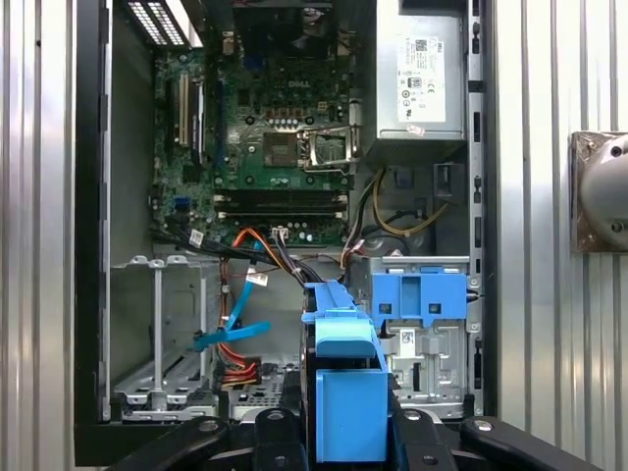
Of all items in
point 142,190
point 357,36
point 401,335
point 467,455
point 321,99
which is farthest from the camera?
point 321,99

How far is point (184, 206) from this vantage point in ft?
1.555

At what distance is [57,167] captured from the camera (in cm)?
49.9

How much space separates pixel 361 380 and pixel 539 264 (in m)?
0.486

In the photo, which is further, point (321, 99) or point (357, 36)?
point (321, 99)

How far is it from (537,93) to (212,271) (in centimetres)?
47.4

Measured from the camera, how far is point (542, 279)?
50.8 cm

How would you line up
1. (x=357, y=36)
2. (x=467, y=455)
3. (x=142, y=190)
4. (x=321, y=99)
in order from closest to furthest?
(x=467, y=455), (x=357, y=36), (x=142, y=190), (x=321, y=99)

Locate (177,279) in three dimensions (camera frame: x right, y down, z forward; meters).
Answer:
(-0.171, 0.050, 0.495)

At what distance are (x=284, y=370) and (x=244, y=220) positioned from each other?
18.6cm

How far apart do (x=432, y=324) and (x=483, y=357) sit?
52 mm

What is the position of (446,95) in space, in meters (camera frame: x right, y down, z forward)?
(0.121, -0.129, 0.347)

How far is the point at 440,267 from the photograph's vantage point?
0.338 meters

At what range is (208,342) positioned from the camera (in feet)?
0.985

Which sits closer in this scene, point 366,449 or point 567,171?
point 366,449

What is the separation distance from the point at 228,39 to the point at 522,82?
38.5cm

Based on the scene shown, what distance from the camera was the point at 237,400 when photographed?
366mm

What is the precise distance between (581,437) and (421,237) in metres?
0.341

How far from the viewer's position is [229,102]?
0.485 metres

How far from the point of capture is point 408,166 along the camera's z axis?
0.493m

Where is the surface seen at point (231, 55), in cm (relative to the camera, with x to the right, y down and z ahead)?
(-10.0, -22.8, 47.8)

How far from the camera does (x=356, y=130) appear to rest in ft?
1.519
